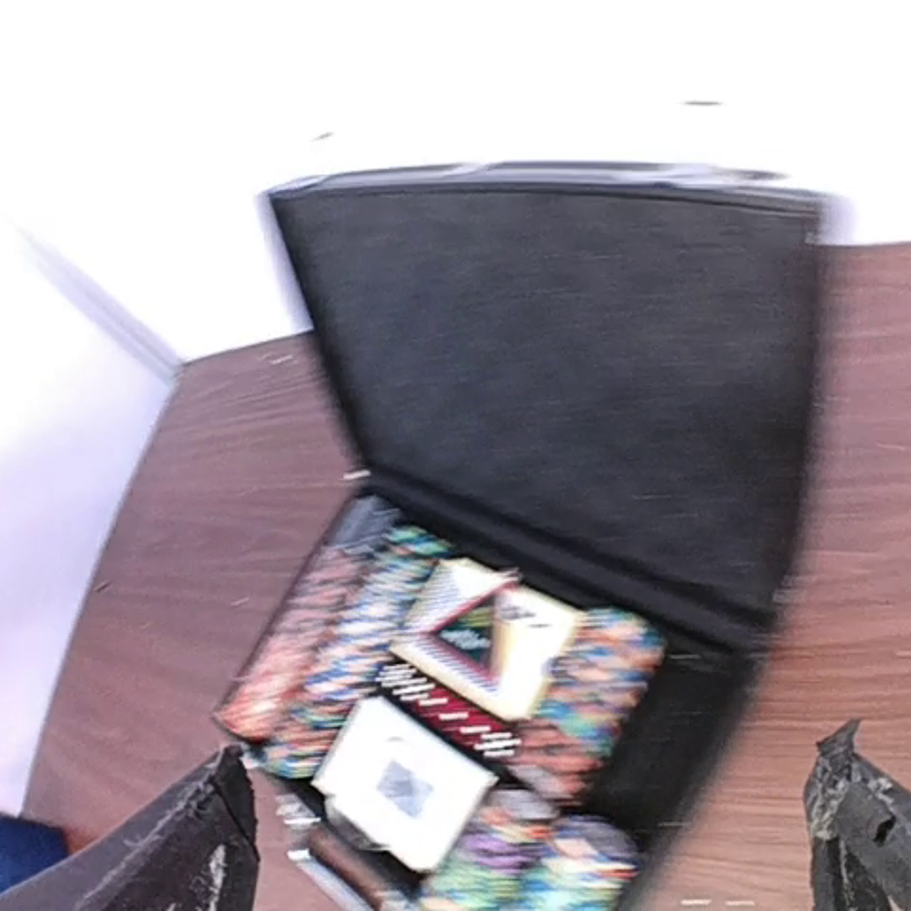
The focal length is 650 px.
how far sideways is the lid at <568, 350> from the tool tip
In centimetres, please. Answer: Maybe 1.8 cm to the right.
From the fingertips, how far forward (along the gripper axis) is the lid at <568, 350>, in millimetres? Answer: Around 199 mm forward.
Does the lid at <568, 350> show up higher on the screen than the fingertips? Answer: Yes.
